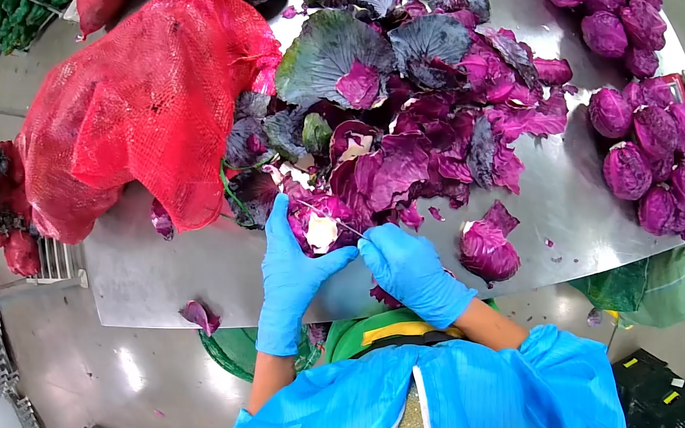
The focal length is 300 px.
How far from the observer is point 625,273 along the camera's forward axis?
2.159 feet

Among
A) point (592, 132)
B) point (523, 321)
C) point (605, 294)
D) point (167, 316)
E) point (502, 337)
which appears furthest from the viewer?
point (523, 321)

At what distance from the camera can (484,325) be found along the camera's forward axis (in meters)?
0.310

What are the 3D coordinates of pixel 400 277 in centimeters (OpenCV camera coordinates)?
(6.3, 6.9, 31.9)

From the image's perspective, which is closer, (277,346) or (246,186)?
(277,346)

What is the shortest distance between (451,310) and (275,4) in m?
0.599

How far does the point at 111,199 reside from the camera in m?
0.476

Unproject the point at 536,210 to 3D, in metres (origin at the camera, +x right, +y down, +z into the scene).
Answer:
(0.317, -0.012, 0.420)

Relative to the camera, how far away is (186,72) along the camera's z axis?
0.323 meters

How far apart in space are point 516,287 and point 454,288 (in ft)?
0.629

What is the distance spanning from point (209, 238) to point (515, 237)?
517mm

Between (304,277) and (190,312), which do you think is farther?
(190,312)

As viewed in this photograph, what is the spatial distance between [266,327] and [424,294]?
18.6cm

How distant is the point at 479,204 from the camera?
437 millimetres

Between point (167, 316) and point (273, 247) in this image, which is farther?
point (167, 316)

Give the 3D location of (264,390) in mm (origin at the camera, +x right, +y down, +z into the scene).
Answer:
(-99, 218, 319)

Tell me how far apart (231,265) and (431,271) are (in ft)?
1.105

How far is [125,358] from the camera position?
4.629ft

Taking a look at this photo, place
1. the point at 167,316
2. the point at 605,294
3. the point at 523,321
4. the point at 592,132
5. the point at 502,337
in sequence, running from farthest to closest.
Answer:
the point at 523,321 > the point at 605,294 > the point at 167,316 > the point at 592,132 > the point at 502,337

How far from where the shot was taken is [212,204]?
1.311 ft

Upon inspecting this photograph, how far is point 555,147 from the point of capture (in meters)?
0.417

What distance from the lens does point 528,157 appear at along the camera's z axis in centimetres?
42.1

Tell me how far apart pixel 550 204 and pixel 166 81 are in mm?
601
